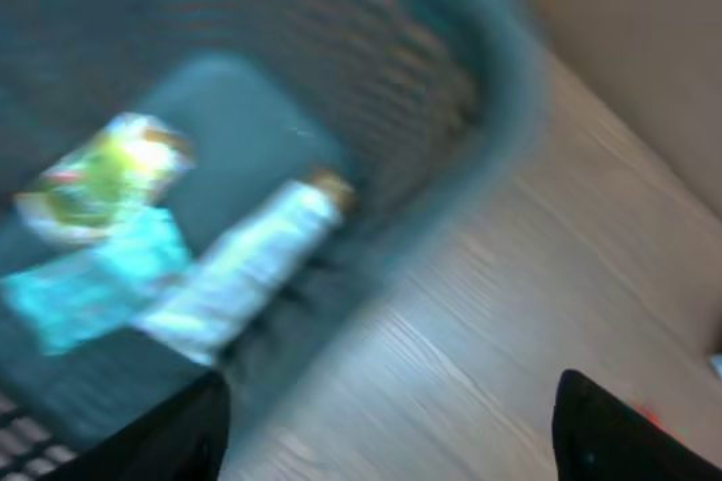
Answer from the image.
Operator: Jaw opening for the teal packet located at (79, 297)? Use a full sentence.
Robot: The real width of the teal packet located at (79, 297) is roughly 0.073 metres.
